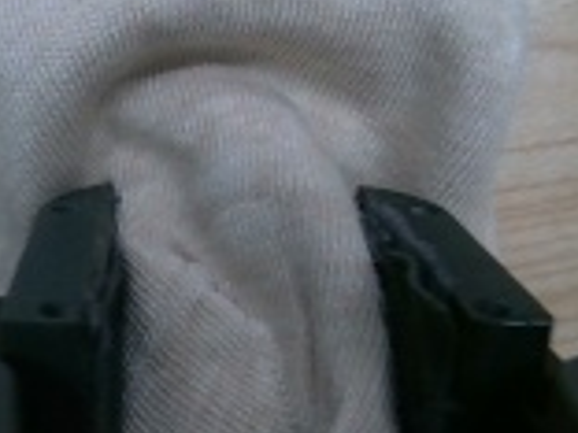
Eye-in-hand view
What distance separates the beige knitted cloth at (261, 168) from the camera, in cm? 8.8
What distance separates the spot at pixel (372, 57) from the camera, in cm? 9.3
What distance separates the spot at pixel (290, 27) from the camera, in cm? 9.1
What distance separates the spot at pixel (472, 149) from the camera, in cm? 9.7
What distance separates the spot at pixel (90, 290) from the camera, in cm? 7.5
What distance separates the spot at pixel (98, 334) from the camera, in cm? 7.3
